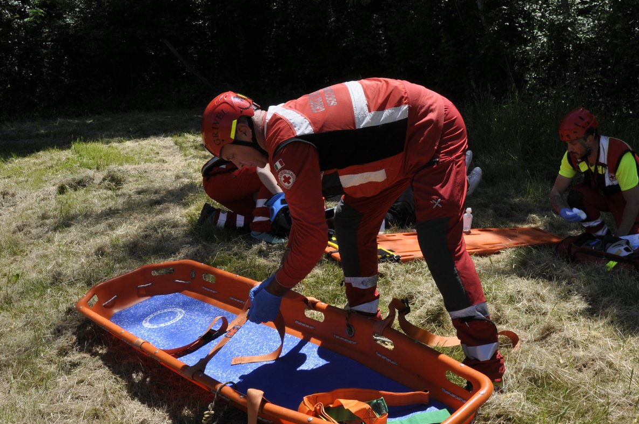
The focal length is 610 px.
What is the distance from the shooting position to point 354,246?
3464 mm

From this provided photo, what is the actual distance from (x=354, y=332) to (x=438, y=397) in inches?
25.9

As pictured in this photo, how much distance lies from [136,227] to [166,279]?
5.26ft

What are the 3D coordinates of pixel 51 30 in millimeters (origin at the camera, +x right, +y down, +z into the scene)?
(-6420, -4360, 14992)

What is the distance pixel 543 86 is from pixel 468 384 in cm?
666

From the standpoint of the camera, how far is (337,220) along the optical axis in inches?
137

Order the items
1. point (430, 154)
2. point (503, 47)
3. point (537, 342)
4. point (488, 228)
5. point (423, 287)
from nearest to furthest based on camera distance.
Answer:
1. point (430, 154)
2. point (537, 342)
3. point (423, 287)
4. point (488, 228)
5. point (503, 47)

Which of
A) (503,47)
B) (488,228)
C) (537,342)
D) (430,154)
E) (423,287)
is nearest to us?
(430,154)

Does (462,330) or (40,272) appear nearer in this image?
(462,330)

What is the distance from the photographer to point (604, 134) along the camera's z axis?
23.2 ft

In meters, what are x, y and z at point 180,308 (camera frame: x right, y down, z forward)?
(-0.99, 0.69, 4.44)

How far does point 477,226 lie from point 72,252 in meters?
3.81

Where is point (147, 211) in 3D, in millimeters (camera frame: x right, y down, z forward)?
(-1842, -3, 6682)

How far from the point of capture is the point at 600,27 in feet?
25.6

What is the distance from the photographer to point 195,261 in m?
4.84

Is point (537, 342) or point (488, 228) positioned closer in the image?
point (537, 342)

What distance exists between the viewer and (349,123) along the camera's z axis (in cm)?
283

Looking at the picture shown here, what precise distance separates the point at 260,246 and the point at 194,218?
114 cm

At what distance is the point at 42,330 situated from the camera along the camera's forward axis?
4.21 metres

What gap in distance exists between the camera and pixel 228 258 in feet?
17.5

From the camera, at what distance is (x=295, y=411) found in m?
2.80

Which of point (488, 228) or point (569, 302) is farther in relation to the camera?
point (488, 228)

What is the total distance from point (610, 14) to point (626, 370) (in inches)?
230
